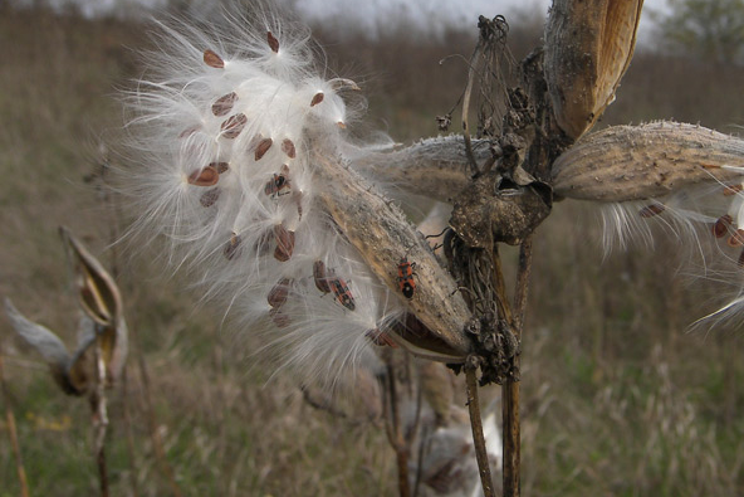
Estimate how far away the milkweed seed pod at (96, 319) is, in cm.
55.8
